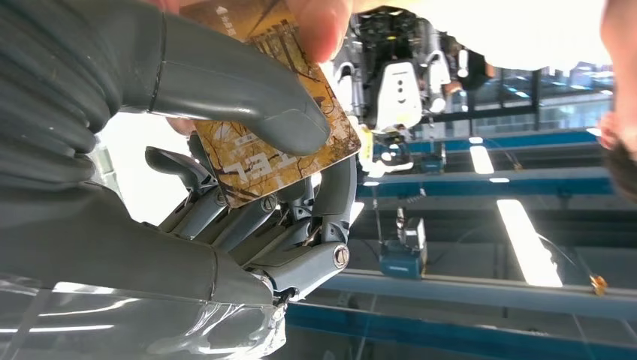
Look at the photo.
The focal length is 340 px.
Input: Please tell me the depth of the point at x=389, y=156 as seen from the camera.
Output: about 249.8 cm
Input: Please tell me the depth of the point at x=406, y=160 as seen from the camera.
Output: about 248.1 cm
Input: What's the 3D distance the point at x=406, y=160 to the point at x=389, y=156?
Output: about 12.4 cm
